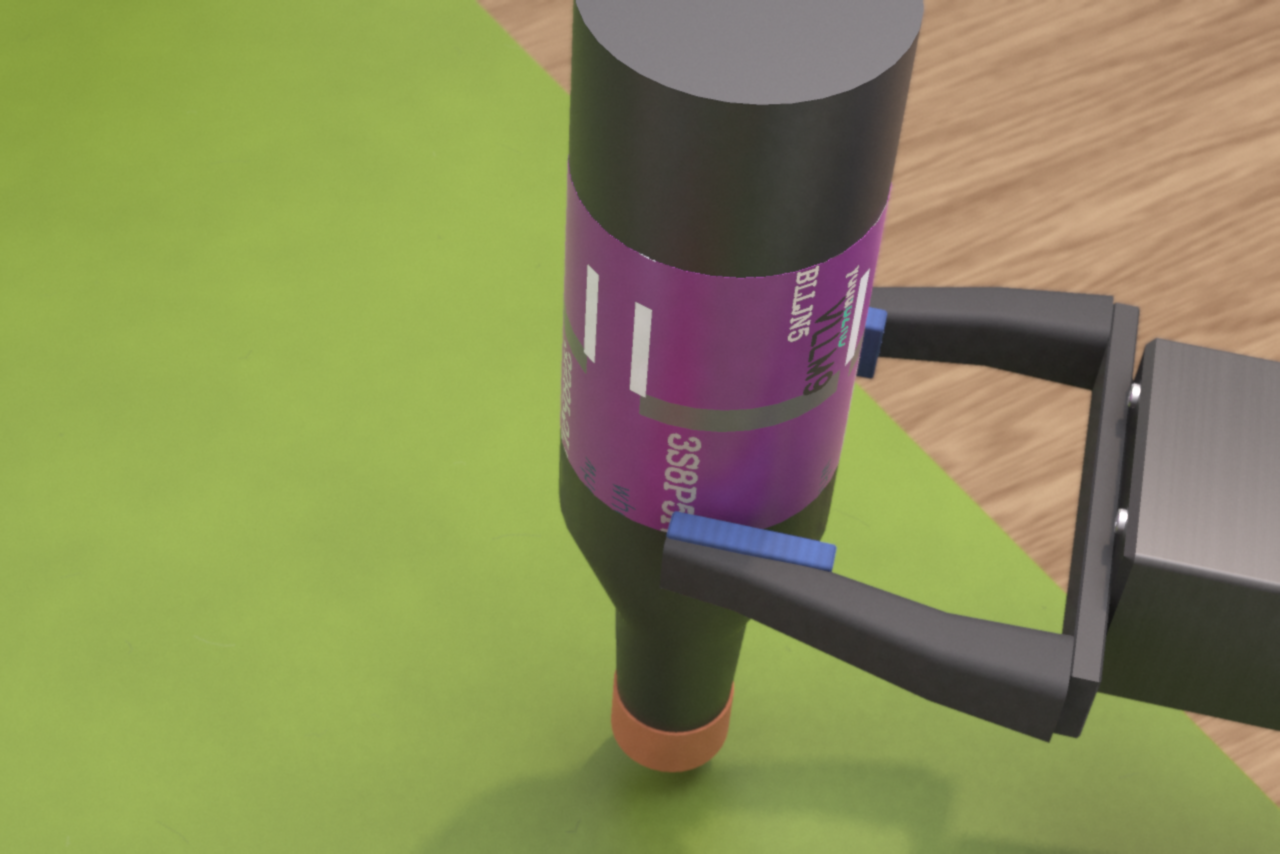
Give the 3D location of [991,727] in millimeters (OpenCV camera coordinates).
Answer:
(92, 79, 553)

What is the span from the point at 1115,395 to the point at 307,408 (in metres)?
0.282

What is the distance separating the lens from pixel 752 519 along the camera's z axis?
1.403ft

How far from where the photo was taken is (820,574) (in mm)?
416

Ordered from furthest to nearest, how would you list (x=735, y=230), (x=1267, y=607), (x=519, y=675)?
(x=519, y=675)
(x=1267, y=607)
(x=735, y=230)

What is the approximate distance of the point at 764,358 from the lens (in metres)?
0.390

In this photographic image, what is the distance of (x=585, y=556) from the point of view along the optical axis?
1.497 ft

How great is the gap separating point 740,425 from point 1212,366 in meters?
0.105

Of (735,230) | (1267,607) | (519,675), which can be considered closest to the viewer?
(735,230)

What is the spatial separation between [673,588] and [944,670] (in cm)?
5.8

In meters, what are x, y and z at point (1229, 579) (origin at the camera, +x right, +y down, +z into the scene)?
(0.112, 0.029, 0.401)

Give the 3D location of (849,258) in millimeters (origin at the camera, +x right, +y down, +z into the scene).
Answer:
(38, -30, 381)

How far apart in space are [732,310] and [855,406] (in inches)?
10.55

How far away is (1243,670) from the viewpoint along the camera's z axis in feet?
1.378

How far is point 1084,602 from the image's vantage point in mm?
412

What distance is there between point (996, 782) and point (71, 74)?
43.8 cm

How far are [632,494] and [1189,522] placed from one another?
0.358ft

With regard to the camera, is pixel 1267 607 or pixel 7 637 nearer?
pixel 1267 607

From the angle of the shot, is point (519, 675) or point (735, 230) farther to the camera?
point (519, 675)

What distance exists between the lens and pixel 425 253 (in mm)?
697

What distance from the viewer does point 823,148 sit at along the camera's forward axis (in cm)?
35.3

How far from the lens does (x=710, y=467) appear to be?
413 millimetres

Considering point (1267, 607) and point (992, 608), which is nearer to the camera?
point (1267, 607)
